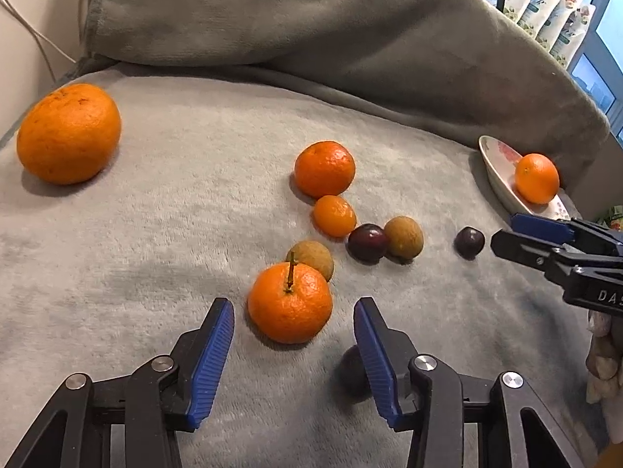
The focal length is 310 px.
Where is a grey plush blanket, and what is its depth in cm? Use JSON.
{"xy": [45, 282], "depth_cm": 11.2}
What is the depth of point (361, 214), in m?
0.208
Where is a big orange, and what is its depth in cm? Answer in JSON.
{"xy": [67, 139], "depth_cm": 13.1}
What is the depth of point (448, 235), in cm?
22.4
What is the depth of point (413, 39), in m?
0.267
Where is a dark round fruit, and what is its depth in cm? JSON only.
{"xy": [367, 242], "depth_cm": 17.7}
